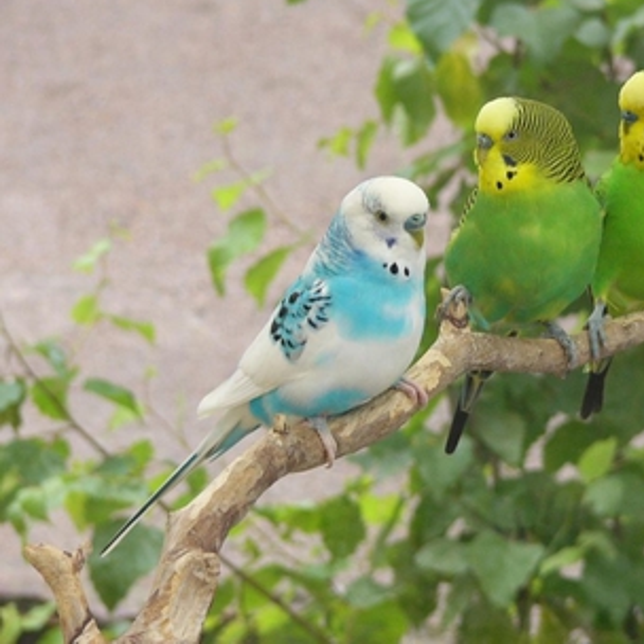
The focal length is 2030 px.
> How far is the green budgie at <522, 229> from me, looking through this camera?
76.0 centimetres
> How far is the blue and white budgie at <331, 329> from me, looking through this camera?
69.7 centimetres
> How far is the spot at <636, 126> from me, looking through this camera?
78.8 centimetres
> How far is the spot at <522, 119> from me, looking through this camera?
72.7 centimetres
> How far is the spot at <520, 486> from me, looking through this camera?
109.9 centimetres
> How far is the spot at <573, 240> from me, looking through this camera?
76.4 centimetres
